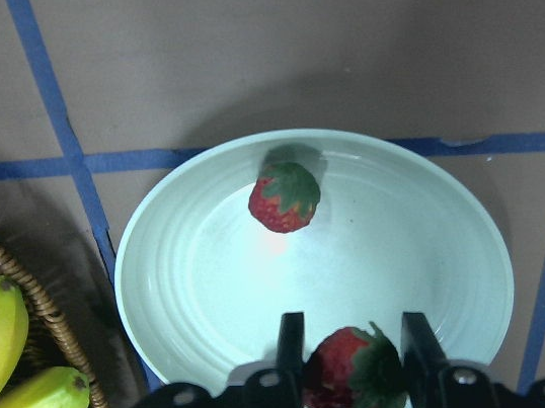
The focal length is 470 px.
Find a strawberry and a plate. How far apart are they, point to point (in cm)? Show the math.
Strawberry: at (355, 384), depth ~ 13.6 cm
Plate: at (397, 240), depth ~ 23.5 cm
Difference across the image ~ 4.7 cm
Depth difference = 23.5 - 13.6 = 9.9 cm
Distance = sqrt(difference across the image**2 + depth difference**2) = sqrt(4.7**2 + 9.9**2) = 11.0 cm
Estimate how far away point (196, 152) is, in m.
0.222
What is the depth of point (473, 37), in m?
0.192
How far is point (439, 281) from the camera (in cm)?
24.6
